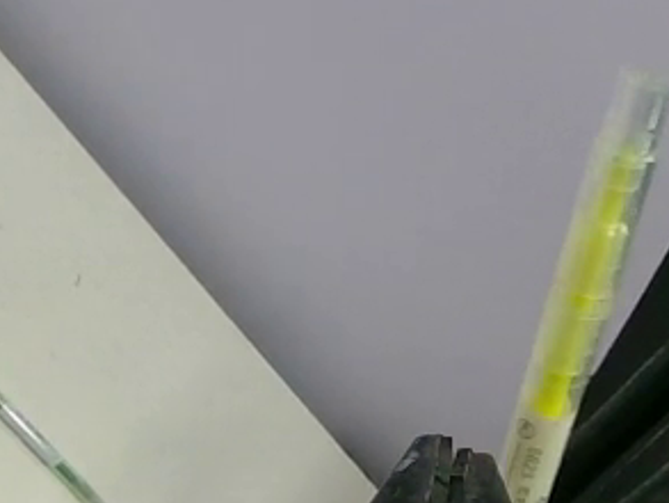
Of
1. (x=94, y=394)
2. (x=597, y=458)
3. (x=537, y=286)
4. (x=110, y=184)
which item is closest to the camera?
(x=597, y=458)

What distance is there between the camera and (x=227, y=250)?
0.856m

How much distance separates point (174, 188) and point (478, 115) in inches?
11.26

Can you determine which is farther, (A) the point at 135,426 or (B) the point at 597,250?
(A) the point at 135,426

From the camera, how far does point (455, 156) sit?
76.7 centimetres

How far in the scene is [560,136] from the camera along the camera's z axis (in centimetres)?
73.3

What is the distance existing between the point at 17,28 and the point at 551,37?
0.465m

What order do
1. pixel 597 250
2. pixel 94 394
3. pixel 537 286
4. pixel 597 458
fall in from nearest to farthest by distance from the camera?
pixel 597 250
pixel 597 458
pixel 94 394
pixel 537 286

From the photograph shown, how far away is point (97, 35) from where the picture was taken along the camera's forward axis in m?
0.839

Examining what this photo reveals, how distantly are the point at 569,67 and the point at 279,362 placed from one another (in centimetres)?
38.1

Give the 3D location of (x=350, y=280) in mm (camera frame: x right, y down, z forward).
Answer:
(16, 27, 827)

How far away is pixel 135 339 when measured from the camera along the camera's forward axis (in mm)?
725

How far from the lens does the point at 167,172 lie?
0.853m

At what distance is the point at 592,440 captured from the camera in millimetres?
175

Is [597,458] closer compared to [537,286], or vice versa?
[597,458]

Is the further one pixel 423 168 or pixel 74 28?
pixel 74 28

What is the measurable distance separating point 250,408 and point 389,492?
673 millimetres

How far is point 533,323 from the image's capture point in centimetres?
78.5

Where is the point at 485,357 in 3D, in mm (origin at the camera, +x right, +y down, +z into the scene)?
(137, 96, 808)

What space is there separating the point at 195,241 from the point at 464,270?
251mm

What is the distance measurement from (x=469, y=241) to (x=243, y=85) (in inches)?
9.17

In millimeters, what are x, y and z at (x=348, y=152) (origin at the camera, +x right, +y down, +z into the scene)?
(14, -84, 796)

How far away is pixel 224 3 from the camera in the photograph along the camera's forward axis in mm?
796
